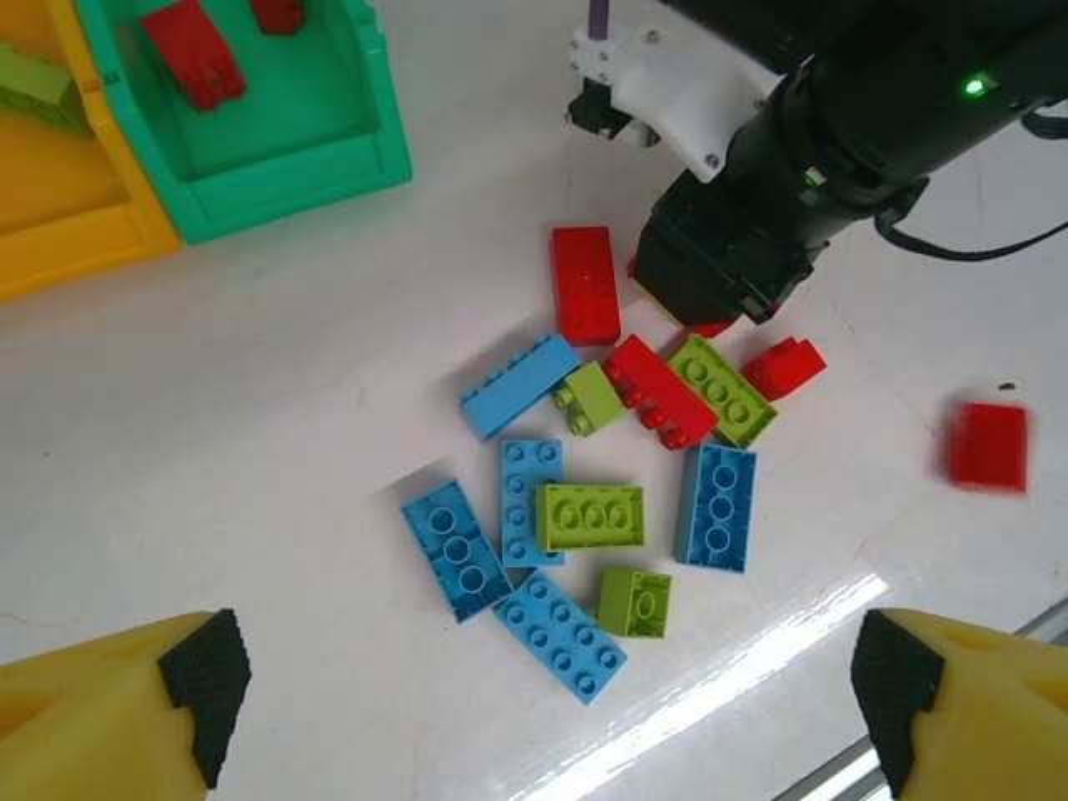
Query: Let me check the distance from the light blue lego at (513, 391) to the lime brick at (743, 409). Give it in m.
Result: 0.13 meters.
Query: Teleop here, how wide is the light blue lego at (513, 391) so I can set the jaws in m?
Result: 0.02 meters.
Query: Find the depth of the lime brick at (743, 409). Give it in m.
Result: 0.36 meters.
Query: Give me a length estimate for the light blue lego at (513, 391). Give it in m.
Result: 0.06 meters.
